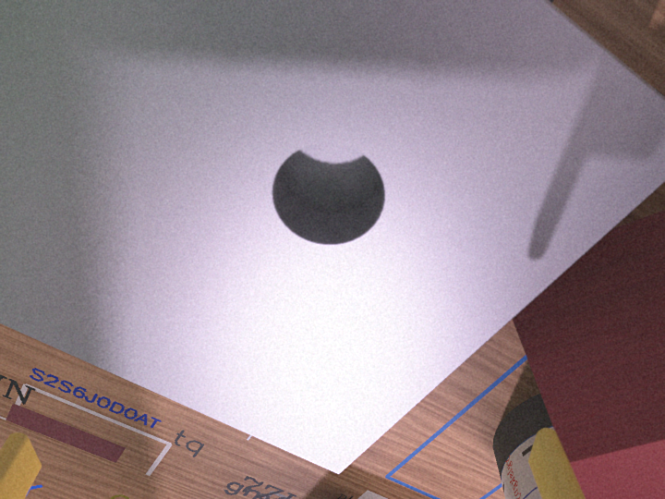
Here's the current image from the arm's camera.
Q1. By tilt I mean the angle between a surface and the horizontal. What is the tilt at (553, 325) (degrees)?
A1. ~90 deg.

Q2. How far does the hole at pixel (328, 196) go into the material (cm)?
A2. ~1.5 cm.

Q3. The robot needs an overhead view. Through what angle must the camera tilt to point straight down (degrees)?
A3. ~32 deg.

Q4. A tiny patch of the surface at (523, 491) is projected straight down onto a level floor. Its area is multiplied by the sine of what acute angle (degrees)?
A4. ~0 deg.

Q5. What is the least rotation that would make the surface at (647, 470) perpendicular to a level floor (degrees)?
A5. ~90 deg.

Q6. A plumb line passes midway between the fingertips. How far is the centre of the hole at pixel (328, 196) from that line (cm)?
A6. ~3.9 cm.

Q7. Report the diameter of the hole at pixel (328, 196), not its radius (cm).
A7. ~2.4 cm.

